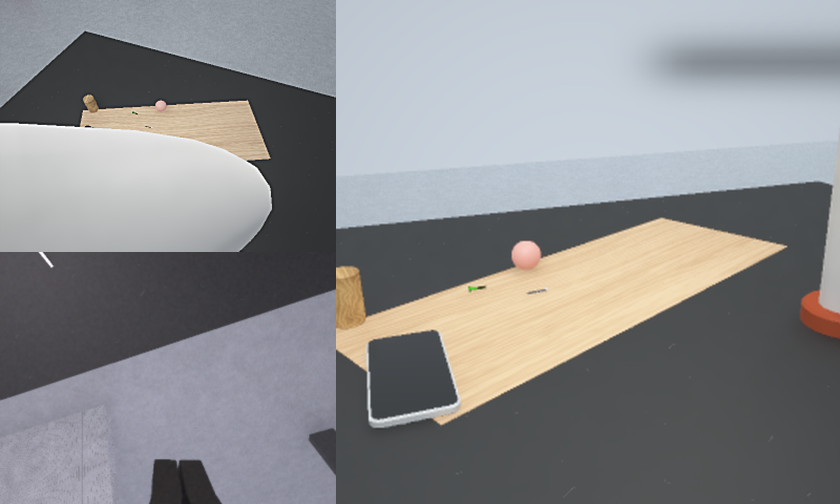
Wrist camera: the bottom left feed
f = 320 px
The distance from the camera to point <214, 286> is thirty-nine centimetres.
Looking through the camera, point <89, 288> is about thirty-five centimetres away.
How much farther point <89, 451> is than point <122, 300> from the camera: seventy-seven centimetres.
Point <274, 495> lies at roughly two hundred four centimetres from the camera.
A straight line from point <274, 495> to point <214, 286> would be one hundred ninety-three centimetres long.
